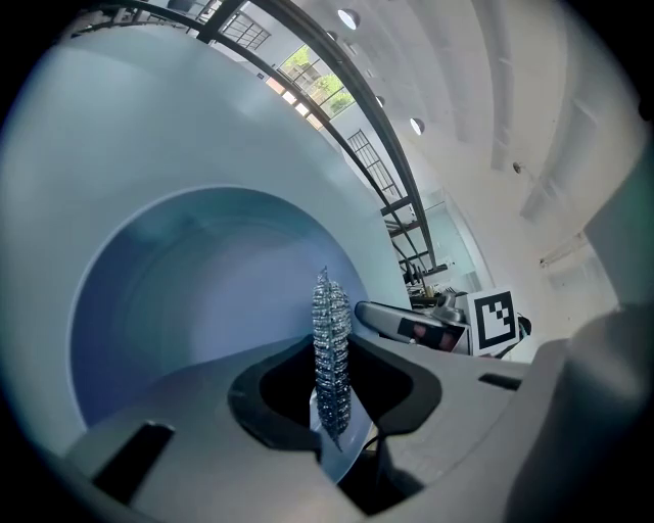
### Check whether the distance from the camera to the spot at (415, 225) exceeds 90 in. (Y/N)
Y

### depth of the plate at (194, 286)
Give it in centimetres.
The plate at (194, 286) sits about 8.1 cm away.

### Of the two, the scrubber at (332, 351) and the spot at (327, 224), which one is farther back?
It would be the spot at (327, 224).

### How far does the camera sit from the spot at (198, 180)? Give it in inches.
Roughly 4.2 in from the viewpoint.

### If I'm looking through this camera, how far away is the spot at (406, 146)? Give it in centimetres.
I'd say 434.4 cm.

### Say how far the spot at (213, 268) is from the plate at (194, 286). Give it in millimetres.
Roughly 18 mm.

